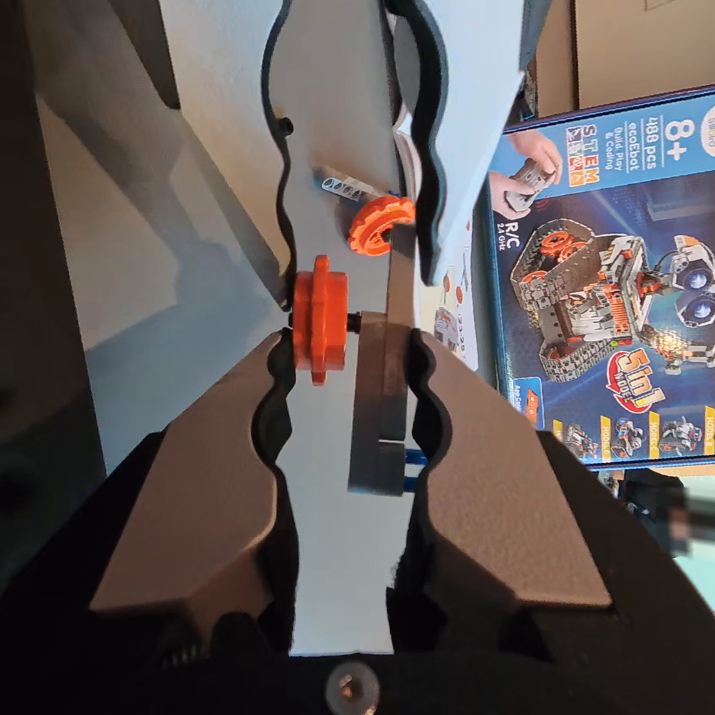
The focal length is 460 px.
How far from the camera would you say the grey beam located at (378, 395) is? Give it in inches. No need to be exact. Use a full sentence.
In this image, the depth of the grey beam located at (378, 395) is roughly 5 inches.
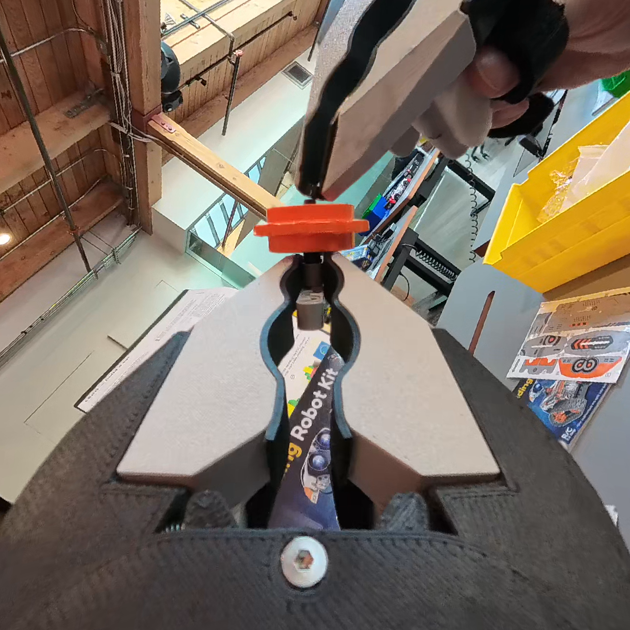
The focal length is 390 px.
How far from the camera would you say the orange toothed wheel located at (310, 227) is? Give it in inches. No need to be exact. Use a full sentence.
In this image, the depth of the orange toothed wheel located at (310, 227) is roughly 5 inches.
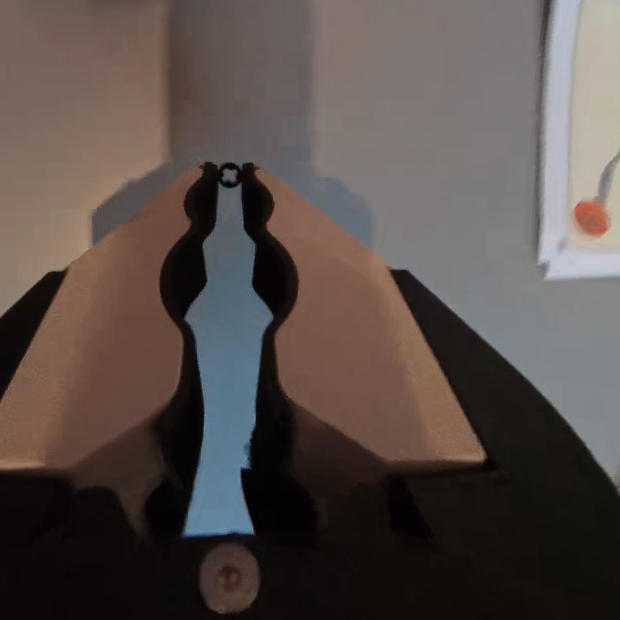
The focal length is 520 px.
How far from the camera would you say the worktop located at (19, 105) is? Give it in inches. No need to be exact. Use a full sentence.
In this image, the depth of the worktop located at (19, 105) is roughly 6 inches.
